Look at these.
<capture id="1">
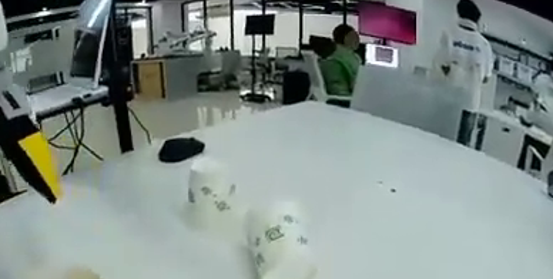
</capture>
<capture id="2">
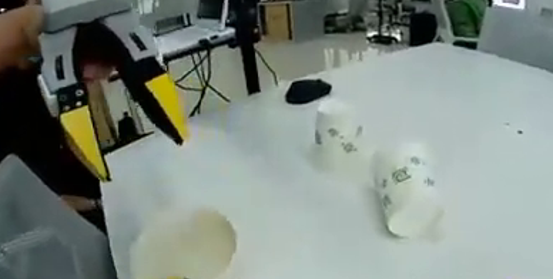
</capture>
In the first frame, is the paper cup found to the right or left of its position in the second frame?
left
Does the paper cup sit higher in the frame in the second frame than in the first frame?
yes
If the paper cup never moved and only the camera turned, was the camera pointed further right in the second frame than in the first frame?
no
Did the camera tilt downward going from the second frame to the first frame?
no
